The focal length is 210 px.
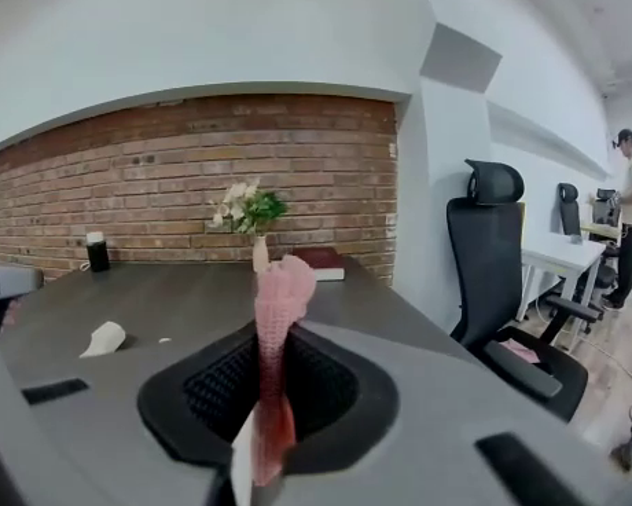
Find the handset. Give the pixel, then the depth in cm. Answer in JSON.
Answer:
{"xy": [102, 338], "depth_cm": 24.6}

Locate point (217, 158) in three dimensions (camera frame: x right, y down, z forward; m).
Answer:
(-0.370, -0.357, 0.674)

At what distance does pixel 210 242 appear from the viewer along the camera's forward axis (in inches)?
29.91

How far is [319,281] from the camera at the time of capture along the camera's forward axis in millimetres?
662

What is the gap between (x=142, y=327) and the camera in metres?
0.356

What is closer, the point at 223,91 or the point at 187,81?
the point at 187,81

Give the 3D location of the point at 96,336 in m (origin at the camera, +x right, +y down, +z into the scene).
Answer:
(-0.383, 0.176, 0.245)

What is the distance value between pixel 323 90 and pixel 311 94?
8.8 centimetres

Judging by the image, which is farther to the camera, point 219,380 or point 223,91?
point 223,91

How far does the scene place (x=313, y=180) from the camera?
2.601 ft

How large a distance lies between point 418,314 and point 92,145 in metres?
1.340

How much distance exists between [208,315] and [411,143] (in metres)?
0.925

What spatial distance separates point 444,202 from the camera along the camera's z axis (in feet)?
2.439

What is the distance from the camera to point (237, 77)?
1.623ft

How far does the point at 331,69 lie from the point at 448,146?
1.725 feet

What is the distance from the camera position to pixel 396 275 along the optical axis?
983 millimetres

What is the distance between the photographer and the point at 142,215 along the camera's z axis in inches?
25.67

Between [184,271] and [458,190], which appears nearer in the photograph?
[184,271]
